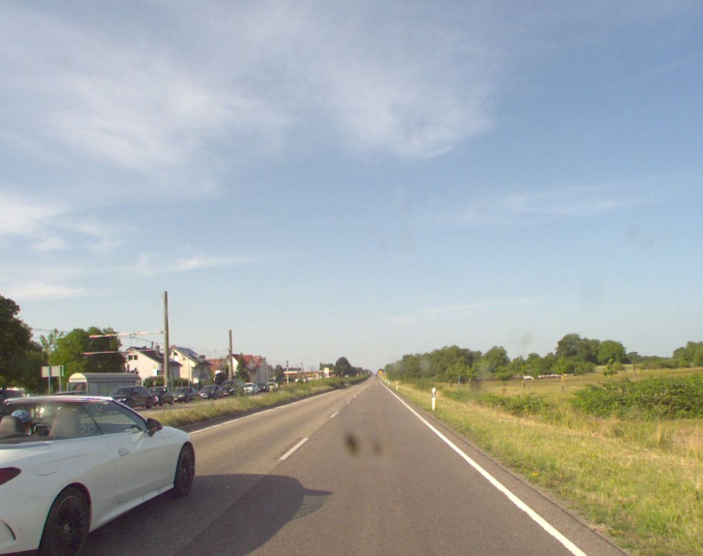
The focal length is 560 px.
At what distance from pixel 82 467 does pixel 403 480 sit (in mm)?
4990

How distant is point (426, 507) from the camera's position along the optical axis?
6450mm

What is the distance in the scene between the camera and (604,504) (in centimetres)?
649

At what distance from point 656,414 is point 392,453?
16.4 m

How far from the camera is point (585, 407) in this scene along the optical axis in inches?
990

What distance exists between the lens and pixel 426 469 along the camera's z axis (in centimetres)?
934

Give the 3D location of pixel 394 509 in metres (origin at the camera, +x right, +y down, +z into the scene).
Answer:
(0.53, 2.74, 6.40)

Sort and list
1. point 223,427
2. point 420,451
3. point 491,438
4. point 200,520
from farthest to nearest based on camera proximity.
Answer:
1. point 223,427
2. point 491,438
3. point 420,451
4. point 200,520

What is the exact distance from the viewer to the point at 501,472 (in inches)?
352

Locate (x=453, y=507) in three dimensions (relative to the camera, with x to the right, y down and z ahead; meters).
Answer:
(1.24, 2.73, 6.43)

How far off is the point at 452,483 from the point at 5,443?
18.9ft

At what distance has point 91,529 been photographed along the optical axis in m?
4.81

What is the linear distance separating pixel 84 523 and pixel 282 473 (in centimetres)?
481

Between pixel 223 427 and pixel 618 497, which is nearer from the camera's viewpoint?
pixel 618 497

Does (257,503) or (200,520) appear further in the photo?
(257,503)

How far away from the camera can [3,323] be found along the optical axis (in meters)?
29.8

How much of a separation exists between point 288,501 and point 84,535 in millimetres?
2854

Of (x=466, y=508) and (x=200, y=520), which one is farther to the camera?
(x=466, y=508)

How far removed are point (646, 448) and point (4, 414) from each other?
13121 millimetres

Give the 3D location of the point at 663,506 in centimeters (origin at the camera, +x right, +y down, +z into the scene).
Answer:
(377, 269, 629)

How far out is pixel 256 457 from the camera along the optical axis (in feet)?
37.4

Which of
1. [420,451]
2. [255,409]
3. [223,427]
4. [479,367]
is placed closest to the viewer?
[420,451]

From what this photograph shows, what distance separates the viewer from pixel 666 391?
25.5 m
